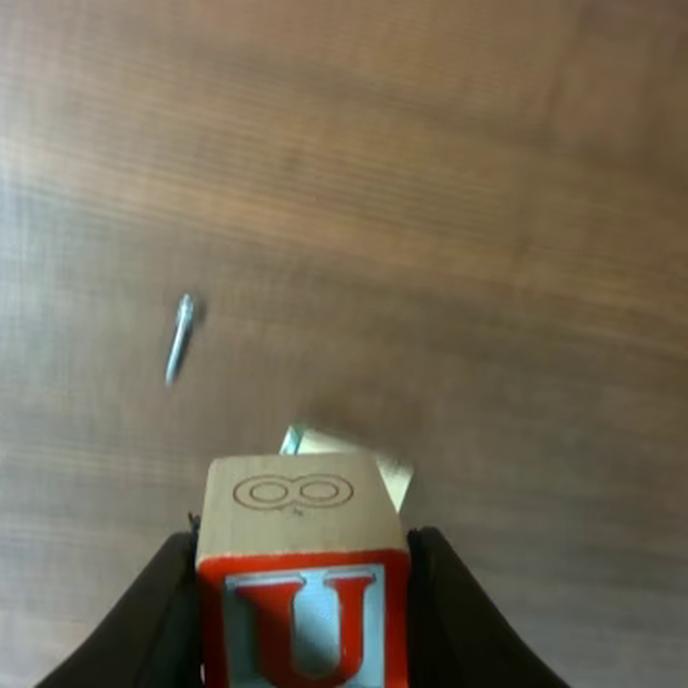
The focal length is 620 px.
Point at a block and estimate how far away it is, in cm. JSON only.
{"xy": [301, 547], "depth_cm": 8.2}
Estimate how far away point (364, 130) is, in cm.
18.7
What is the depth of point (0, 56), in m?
0.17
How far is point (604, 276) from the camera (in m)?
0.20
